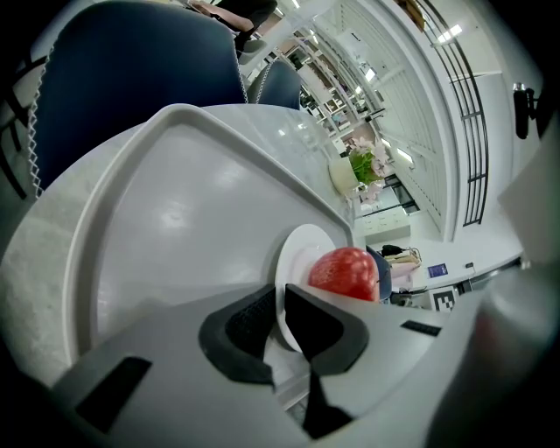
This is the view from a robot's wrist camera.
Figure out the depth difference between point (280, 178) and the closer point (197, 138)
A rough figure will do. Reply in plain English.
By about 76mm.
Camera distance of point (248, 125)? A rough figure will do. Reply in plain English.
Roughly 187mm from the viewpoint.
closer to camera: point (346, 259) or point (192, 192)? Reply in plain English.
Point (192, 192), I think.
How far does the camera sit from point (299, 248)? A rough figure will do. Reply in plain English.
The camera is 146mm from point (299, 248).
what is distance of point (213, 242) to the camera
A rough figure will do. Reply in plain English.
It's about 98mm away.
